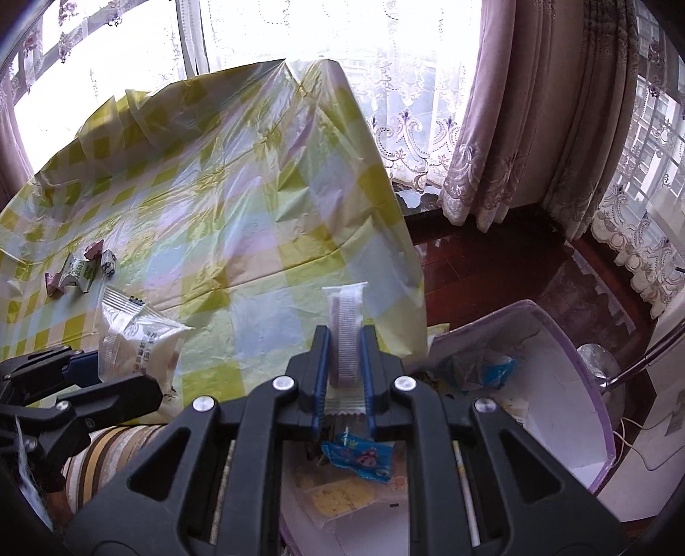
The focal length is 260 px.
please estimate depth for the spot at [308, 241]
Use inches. Approx. 10.4in.
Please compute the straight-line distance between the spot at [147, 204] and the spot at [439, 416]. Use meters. Approx. 0.489m.
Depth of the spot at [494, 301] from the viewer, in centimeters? Approx. 95.8cm.
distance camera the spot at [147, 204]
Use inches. Approx. 13.7in.
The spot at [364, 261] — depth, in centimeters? Approx. 22.7cm.
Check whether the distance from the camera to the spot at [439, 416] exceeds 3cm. Yes.
